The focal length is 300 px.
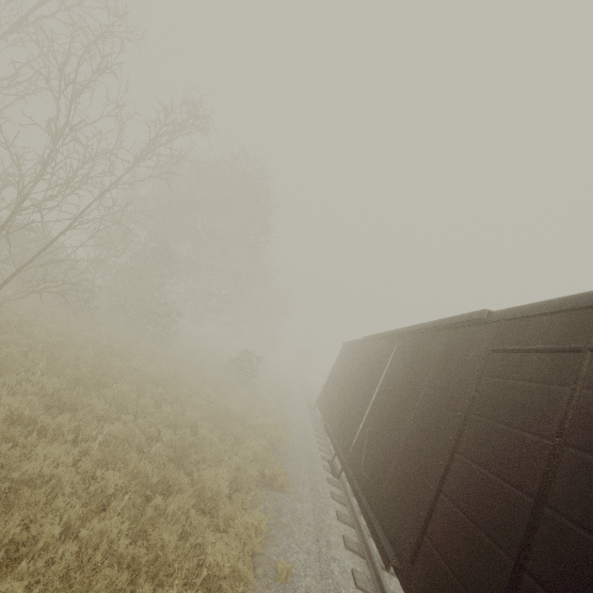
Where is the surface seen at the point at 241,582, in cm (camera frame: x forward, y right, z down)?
(449, -82, 427)

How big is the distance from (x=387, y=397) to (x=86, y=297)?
15668mm

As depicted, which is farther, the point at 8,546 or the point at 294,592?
the point at 294,592

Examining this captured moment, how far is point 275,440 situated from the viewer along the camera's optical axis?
37.1 feet

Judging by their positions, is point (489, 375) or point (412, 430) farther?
point (412, 430)

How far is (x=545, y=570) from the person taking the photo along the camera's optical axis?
2.21 meters

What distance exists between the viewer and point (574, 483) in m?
2.30

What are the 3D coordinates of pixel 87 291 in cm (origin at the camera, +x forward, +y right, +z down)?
(1594, -1109, -26)

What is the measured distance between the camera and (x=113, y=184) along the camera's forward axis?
11197 millimetres

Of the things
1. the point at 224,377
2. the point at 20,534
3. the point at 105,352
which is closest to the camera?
the point at 20,534

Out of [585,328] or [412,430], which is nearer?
[585,328]

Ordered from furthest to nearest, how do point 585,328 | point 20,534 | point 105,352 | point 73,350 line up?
point 105,352 → point 73,350 → point 20,534 → point 585,328

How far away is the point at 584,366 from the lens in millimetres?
2650

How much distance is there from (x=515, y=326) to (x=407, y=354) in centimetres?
318

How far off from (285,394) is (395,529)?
20.3 m

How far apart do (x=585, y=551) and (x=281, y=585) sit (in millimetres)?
4219

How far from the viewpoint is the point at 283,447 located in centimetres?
1046

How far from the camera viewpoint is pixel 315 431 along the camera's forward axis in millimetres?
15205

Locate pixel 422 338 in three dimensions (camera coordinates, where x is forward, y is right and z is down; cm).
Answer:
(646, 269, 90)

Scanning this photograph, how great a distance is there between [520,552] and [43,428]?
7635 mm

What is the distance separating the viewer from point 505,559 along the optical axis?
2526 millimetres

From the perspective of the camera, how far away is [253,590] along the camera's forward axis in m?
4.34
